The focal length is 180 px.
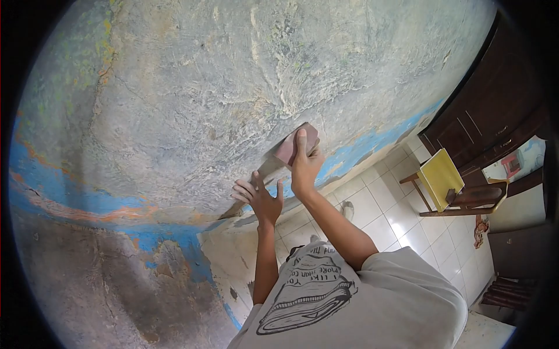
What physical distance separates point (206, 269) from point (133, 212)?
0.402 metres

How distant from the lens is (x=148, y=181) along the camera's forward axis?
0.813ft

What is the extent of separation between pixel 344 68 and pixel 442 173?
1424mm

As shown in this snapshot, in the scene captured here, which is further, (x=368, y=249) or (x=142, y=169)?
(x=368, y=249)

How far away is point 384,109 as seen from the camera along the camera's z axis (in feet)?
1.607

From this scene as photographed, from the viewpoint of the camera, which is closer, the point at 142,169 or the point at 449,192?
the point at 142,169

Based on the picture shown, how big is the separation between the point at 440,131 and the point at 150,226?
2351mm

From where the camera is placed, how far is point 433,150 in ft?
4.791

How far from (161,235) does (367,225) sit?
153.6 centimetres

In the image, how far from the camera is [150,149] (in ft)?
0.658

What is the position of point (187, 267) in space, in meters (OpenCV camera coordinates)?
(-0.329, 0.297, 0.496)

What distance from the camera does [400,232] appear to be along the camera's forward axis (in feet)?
4.618

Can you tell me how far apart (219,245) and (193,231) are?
206 mm

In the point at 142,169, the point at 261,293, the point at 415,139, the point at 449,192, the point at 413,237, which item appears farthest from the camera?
the point at 415,139

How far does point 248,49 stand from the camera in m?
0.156

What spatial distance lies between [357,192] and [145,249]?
5.133 feet

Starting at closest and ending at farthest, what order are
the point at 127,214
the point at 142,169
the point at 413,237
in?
the point at 142,169 → the point at 127,214 → the point at 413,237

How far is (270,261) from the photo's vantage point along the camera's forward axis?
0.466 m

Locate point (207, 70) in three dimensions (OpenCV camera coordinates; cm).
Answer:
(-8.4, -12.2, 15.6)

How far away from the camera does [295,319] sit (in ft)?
0.750

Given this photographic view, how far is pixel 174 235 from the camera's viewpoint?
20.89 inches

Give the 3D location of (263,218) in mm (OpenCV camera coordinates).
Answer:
(-57, 104, 498)

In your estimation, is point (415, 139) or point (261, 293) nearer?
point (261, 293)
